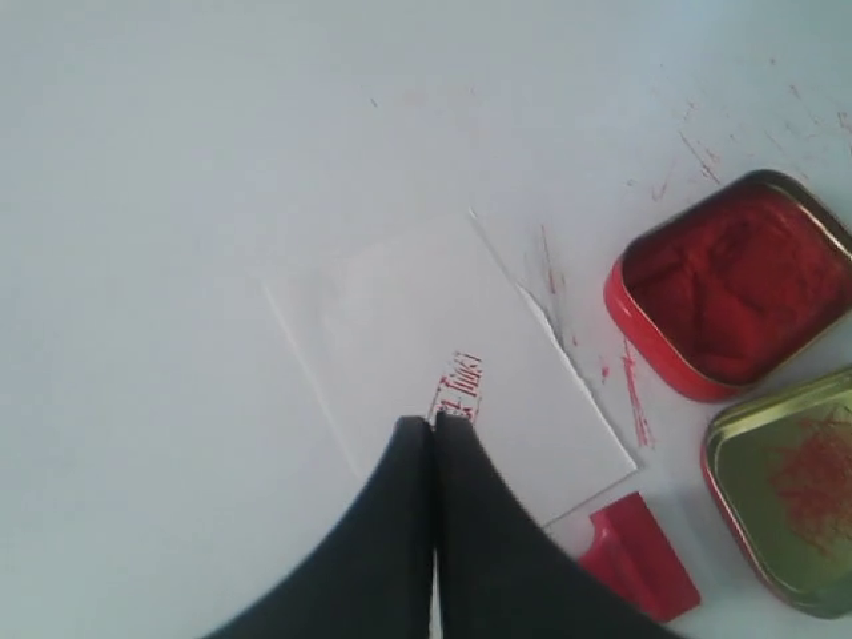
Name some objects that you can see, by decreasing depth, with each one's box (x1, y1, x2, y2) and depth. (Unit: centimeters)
red metal tin: [604, 170, 852, 402], 30.8 cm
white paper sheet: [266, 214, 635, 525], 28.9 cm

